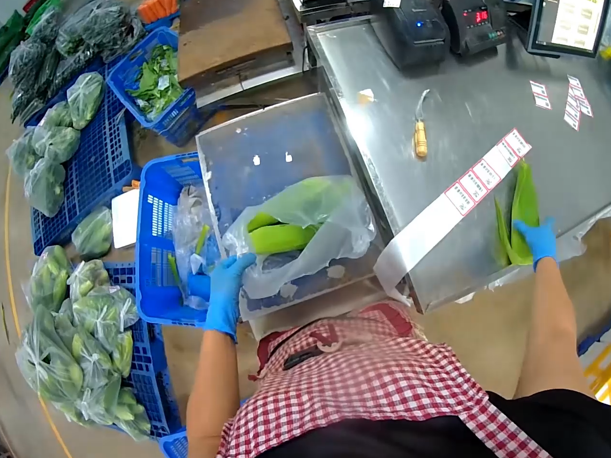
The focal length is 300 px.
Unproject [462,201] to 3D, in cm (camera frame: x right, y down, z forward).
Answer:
(34.8, -6.4, 59.4)

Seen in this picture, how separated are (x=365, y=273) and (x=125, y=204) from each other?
4.381 ft

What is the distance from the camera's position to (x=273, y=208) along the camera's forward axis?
0.65 metres

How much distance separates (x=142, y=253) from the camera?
112.1cm

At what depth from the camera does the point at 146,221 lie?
1161mm

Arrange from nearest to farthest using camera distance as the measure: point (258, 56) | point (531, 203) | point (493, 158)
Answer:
point (531, 203), point (493, 158), point (258, 56)

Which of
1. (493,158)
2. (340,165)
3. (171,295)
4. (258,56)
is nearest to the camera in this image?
(493,158)

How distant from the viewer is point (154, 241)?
3.988 feet

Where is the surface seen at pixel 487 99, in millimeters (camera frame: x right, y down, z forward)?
(487, -368, 644)

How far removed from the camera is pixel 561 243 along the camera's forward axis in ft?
2.63

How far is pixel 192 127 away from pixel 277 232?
1088mm

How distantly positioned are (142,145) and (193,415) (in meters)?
1.68

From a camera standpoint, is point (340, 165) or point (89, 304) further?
point (89, 304)

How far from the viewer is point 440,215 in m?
0.59

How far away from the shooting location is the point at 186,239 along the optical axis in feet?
4.35

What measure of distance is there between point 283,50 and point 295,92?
15.60 inches

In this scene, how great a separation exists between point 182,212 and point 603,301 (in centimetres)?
255.8

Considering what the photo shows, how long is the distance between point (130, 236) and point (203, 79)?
90.0 cm

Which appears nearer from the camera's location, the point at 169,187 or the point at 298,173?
the point at 298,173

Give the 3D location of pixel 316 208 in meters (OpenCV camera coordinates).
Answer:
(0.024, -0.047, 0.677)

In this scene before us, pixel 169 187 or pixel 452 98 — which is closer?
pixel 452 98

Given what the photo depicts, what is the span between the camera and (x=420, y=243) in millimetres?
574

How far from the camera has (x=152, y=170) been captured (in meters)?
1.23
